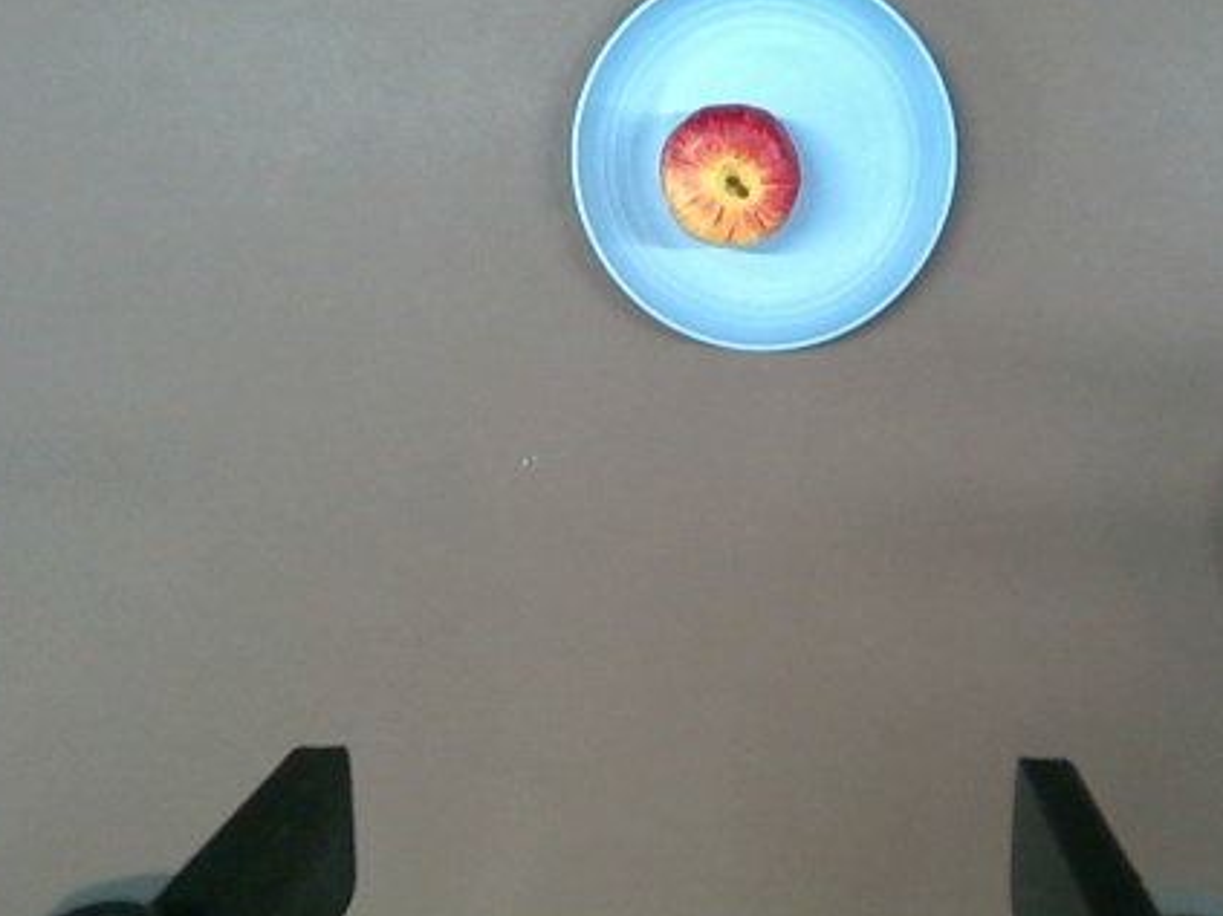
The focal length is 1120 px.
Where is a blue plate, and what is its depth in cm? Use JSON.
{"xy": [782, 39], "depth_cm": 58.2}
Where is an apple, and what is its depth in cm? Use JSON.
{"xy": [730, 154], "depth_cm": 53.8}
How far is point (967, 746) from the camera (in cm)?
66.2
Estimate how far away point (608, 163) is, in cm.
59.0
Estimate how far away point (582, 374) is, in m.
0.62
